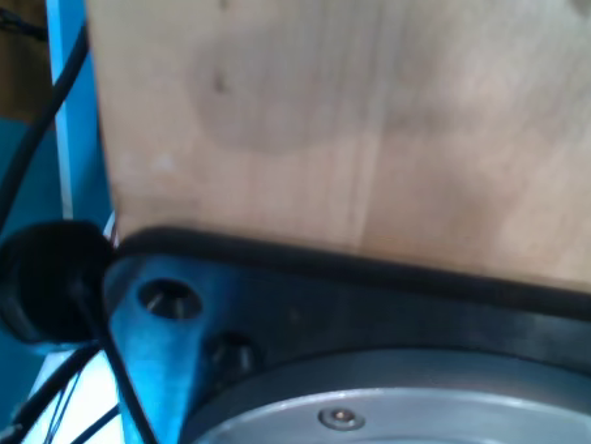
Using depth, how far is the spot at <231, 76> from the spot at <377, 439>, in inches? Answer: 2.8
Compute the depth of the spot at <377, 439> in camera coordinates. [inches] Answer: 5.7
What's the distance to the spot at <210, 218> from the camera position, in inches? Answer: 5.4
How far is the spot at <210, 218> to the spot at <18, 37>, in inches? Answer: 39.6
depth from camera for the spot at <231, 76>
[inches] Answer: 4.6
